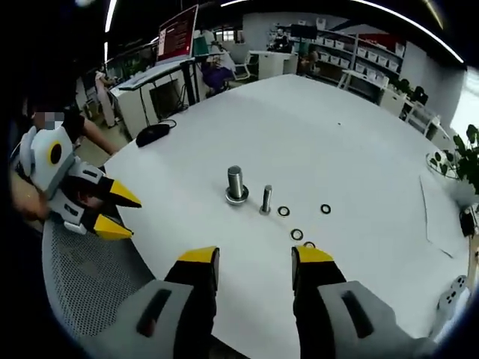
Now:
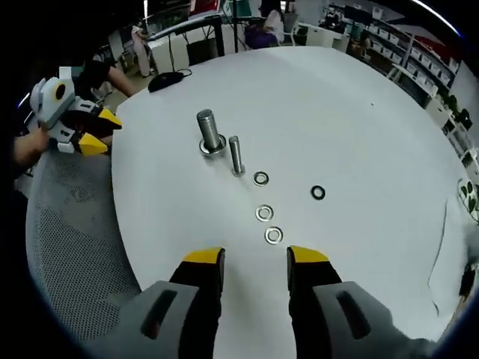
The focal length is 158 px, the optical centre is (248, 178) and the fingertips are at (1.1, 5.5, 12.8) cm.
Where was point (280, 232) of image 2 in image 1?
[313, 245]
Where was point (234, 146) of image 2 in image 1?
[268, 193]
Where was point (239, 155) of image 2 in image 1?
[270, 199]
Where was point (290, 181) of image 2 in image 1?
[304, 206]
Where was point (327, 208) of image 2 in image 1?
[335, 219]
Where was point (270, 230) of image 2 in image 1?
[305, 246]
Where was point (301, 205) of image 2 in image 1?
[318, 221]
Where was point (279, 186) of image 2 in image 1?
[298, 213]
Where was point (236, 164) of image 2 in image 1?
[265, 206]
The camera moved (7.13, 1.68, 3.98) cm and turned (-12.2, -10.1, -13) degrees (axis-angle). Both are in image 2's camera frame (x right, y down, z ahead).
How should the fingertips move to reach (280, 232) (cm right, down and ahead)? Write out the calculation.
In image 1: (313, 245)
Lens distortion: too large to triangulate
Estimated depth ≈ 15.7 cm
Right of the camera ≈ 3.3 cm
Down from the camera ≈ 5.8 cm
From the fingertips = (right, down, depth) − fingertips = (3.3, 5.8, 15.7) − (1.1, 5.5, 12.8) = (2.2, 0.3, 2.9) cm
Would closing now pinch that exact spot? no
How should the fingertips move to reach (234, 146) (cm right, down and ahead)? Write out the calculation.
In image 1: (268, 193)
Lens distortion: small
Corrected for the turn = (268, 193) rotated by (12.2, 10.1, 13) degrees = (297, 167)
Disparity in x = 297 − 234 = 63 px
Pixels from centre = 297 − 248 = 49 px
Depth = (focal length × move right − pixels from centre × move ahead) / disparity = (158 × 7.13 − 49 × 3.98) / 63 = (1126.54 − 195.02) / 63 = 931.52 / 63 = 14.8 cm
Right of the camera = (x − centre x) × depth / focal length = (234 − 248) × 14.8 / 158 = -1.3 cm
Down from the camera = (y − centre y) × depth / focal length = (146 − 178) × 14.8 / 158 = -3.0 cm
From the fingertips = (right, down, depth) − fingertips = (-1.3, -3.0, 14.8) − (1.1, 5.5, 12.8) = (-2.4, -8.5, 2.0) cm
Would closing now pinch that exact spot? no
